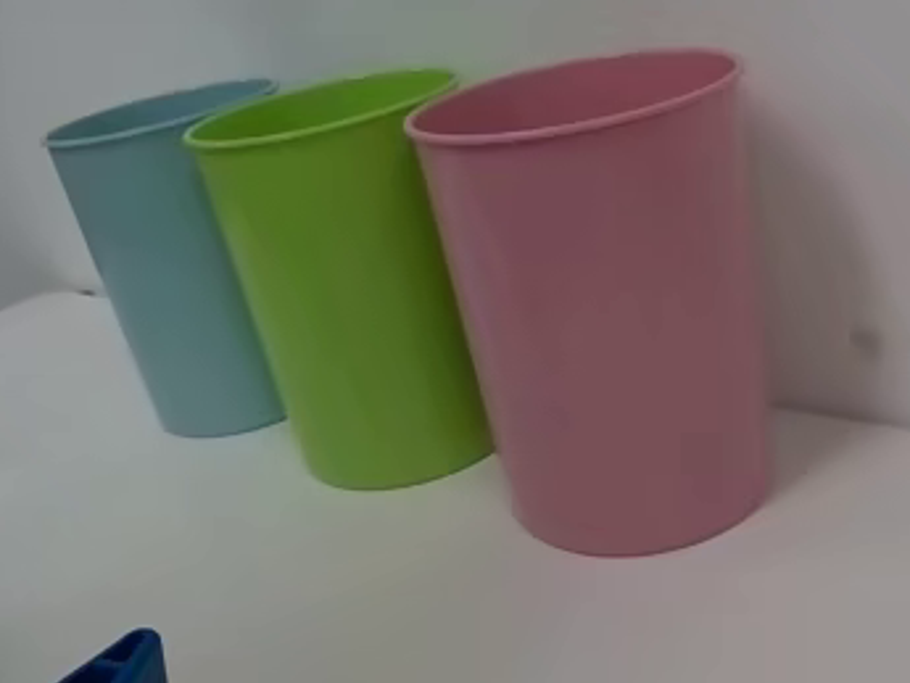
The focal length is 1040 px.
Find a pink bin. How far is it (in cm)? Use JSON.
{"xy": [605, 262], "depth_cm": 45.8}
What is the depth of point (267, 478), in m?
0.67
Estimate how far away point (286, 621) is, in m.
0.53
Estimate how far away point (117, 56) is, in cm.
89.0
